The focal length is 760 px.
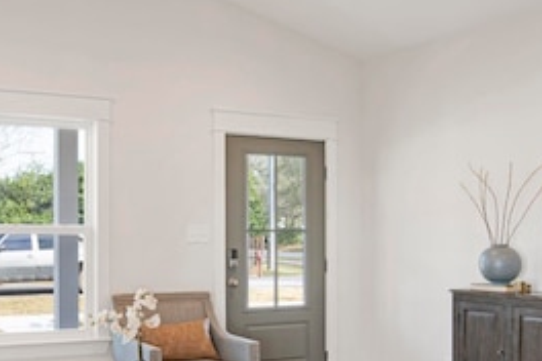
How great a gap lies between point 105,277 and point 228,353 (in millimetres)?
973

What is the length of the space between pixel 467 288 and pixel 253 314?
1.53 m

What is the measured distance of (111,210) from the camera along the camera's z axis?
5.01 meters

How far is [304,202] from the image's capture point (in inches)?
235

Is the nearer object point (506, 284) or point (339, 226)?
point (506, 284)

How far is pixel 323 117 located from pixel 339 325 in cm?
163

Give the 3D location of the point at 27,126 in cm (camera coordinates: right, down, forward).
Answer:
(-161, -36, 491)

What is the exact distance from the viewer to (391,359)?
19.2 feet

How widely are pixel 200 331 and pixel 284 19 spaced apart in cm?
244

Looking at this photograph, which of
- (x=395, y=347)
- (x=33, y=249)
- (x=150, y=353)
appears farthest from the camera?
(x=395, y=347)

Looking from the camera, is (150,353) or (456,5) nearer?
(150,353)

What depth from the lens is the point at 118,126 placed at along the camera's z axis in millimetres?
5107

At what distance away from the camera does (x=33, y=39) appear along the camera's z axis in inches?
191

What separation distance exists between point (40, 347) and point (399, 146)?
3.05m

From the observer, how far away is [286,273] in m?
5.81

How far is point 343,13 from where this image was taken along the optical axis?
550 cm

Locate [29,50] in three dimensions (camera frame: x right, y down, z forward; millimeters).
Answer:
(-1560, -839, 4834)

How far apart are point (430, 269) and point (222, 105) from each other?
6.30 feet

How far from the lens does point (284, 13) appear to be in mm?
5686

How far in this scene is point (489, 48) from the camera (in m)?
5.28

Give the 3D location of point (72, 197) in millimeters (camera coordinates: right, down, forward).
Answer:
(-1344, 118, 5020)

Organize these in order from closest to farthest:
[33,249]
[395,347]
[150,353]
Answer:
[150,353], [33,249], [395,347]
